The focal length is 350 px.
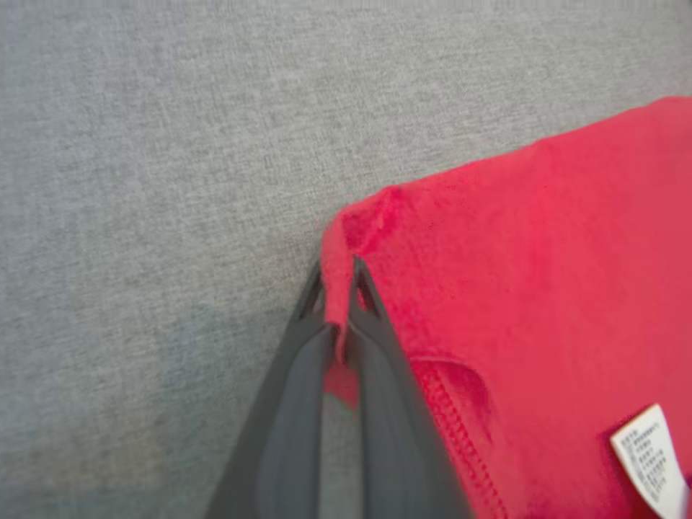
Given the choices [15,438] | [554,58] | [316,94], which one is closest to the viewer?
[15,438]

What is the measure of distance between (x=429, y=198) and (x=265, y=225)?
5.6cm

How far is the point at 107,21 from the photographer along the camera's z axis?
0.12 m

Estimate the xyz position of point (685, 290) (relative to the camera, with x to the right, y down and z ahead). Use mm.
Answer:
(132, 12, 138)

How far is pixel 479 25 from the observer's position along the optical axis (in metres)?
0.14

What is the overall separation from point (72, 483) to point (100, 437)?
0.044 ft

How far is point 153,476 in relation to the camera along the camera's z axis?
0.09 metres

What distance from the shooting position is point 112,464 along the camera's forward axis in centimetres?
9.0

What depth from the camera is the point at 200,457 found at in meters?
0.10

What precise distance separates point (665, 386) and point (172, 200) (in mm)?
182

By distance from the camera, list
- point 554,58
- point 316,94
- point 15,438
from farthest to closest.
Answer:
point 554,58 > point 316,94 > point 15,438

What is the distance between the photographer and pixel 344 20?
13.3 cm

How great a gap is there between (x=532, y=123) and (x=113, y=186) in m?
0.15

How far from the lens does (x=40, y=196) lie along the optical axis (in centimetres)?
9.9

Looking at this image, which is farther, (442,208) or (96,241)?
(442,208)

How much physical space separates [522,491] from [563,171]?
0.369 ft

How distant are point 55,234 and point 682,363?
0.717ft

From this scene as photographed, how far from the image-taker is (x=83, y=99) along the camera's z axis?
0.353 ft

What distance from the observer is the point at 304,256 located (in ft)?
0.36

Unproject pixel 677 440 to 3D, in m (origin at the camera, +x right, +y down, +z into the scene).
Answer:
(0.118, 0.065, 0.125)

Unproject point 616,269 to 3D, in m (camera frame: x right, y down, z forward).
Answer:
(0.100, 0.004, 0.133)

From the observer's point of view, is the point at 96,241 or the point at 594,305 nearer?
the point at 96,241

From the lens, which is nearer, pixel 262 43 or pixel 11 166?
pixel 11 166
